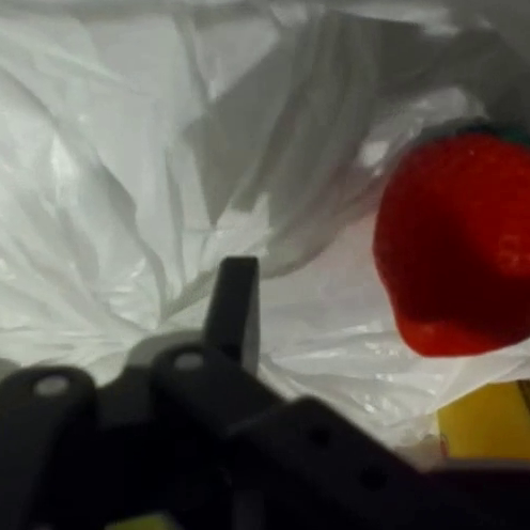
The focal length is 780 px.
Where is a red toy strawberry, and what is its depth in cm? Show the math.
Pixel: (485, 227)
Endpoints: (453, 135), (516, 342)
Size in the image = √((516 − 453)² + (342 − 135)²) = 216 px
Real size ≈ 4.4 cm
Depth = focal length × real size / size in the image = 780 × 4.4 / 216 = 15.9 cm
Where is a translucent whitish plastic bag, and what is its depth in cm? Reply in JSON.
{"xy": [29, 72], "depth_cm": 15.9}
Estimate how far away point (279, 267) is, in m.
0.191
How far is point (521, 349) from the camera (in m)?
0.210
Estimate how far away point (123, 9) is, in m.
0.151
